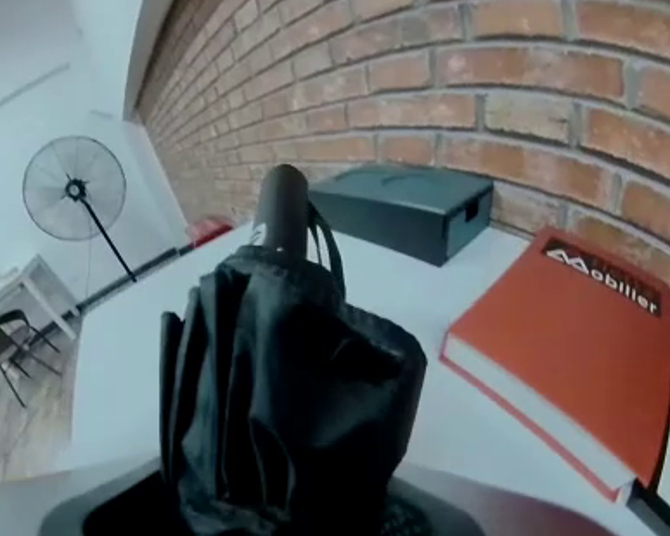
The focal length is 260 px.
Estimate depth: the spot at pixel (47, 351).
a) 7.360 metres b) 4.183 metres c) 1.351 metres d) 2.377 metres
c) 1.351 metres
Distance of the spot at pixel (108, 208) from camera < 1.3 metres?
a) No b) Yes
a) No
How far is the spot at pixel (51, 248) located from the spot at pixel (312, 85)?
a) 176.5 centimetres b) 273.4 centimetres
b) 273.4 centimetres
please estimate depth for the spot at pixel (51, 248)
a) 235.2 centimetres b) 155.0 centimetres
b) 155.0 centimetres
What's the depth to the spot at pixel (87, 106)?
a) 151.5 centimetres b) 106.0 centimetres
a) 151.5 centimetres
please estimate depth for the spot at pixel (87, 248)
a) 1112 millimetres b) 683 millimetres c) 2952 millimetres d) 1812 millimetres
d) 1812 millimetres
